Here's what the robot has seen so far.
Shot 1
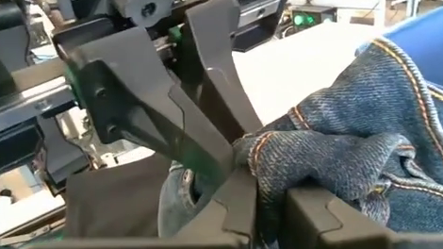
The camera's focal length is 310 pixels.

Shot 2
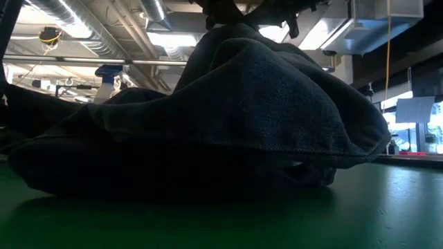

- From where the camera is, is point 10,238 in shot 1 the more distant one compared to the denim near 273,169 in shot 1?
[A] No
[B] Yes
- [B] Yes
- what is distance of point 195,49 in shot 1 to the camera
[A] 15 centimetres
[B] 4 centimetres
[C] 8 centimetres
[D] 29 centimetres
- [A] 15 centimetres
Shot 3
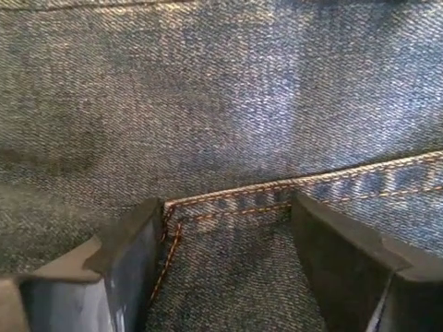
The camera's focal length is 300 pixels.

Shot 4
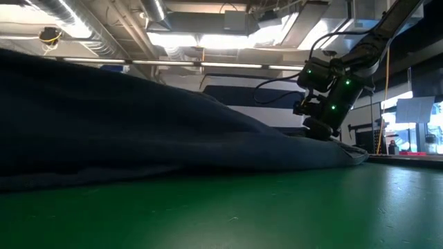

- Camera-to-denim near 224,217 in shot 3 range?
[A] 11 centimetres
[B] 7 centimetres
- [A] 11 centimetres
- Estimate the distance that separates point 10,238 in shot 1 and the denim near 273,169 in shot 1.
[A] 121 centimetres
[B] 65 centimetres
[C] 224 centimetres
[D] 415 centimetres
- [B] 65 centimetres
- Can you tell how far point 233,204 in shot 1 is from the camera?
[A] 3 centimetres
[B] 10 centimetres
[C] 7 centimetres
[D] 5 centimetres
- [C] 7 centimetres
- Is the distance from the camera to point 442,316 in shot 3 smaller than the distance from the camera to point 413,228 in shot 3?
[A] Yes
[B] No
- [A] Yes
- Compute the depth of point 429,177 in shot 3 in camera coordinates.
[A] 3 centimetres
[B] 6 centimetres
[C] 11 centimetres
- [C] 11 centimetres
